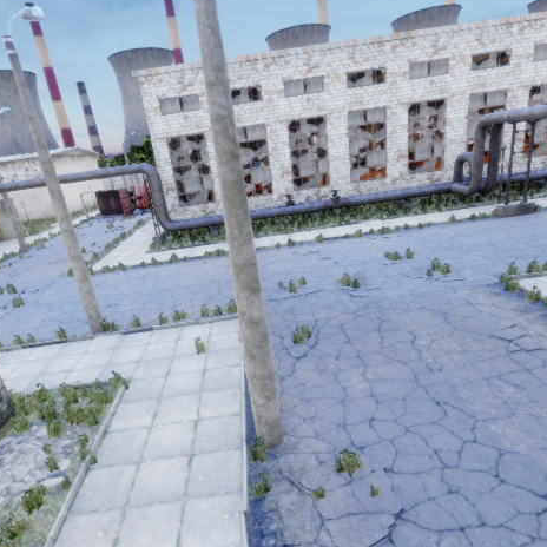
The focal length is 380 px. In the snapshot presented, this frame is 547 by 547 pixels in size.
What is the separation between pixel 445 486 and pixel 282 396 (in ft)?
11.9

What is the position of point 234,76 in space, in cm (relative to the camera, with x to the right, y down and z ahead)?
(-286, -1386, 2732)

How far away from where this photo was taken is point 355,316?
39.1 ft

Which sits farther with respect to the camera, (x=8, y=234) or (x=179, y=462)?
(x=8, y=234)

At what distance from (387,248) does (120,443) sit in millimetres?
14847

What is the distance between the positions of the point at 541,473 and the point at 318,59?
28193 mm

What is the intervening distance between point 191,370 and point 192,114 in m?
23.1

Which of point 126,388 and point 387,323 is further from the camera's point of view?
point 387,323

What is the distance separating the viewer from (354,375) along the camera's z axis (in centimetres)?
894

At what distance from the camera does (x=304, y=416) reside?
7731mm

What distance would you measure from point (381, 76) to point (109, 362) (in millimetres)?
42471

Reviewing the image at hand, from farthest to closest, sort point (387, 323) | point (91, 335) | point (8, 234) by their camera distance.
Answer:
point (8, 234) → point (91, 335) → point (387, 323)

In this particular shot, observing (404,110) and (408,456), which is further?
(404,110)

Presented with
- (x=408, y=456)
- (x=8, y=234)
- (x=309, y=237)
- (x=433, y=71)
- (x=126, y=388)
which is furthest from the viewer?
(x=433, y=71)

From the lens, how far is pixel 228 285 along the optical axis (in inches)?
634

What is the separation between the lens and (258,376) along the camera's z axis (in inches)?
256

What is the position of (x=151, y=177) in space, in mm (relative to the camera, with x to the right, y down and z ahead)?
(-7984, -6196, 24550)

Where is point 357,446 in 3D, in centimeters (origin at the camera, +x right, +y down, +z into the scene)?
(153, 318, 683)

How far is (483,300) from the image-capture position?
39.5ft

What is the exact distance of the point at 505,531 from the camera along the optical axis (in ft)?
16.8

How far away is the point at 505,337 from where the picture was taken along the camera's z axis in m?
9.75

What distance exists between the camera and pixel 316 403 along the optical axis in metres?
8.08

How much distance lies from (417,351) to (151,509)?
701 cm
